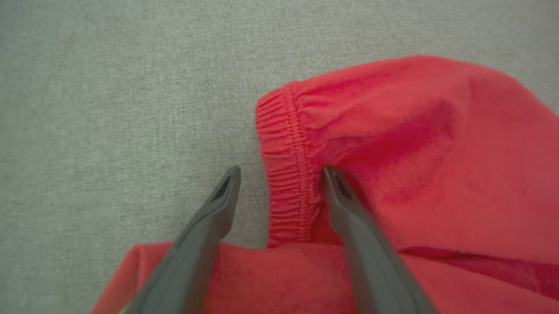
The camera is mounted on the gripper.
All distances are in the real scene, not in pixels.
1. distance from the spot at (291, 182) to the spot at (376, 32)?
0.124 m.
2. Tell me how far into the scene the spot at (303, 50) sits, measured from the camera.
0.130 m.
3. Would you say the spot at (112, 132) sits under 0.05 m away from the camera? Answer yes or no.
No.
4. Now find how far the spot at (254, 178) is from the spot at (123, 19).
0.130 m.
